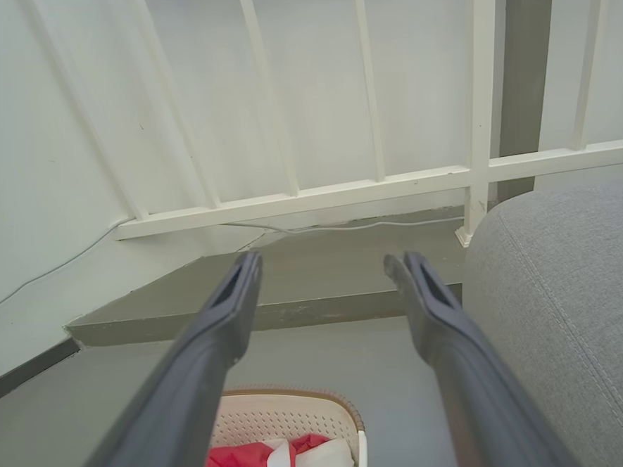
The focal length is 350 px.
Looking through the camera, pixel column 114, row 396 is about 69.8 centimetres away.
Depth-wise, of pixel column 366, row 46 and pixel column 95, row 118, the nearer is pixel column 366, row 46.
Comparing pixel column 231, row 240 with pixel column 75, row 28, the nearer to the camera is pixel column 75, row 28.
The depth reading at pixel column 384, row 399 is 56.5 centimetres.
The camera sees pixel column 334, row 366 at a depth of 64.5 centimetres.
